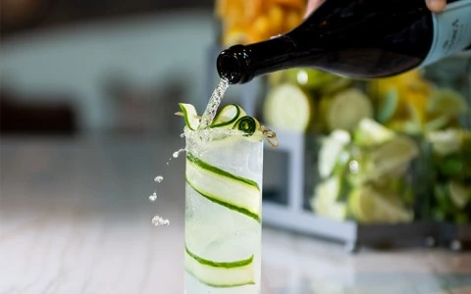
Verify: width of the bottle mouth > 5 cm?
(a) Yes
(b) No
b
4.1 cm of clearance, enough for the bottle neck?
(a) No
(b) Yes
b
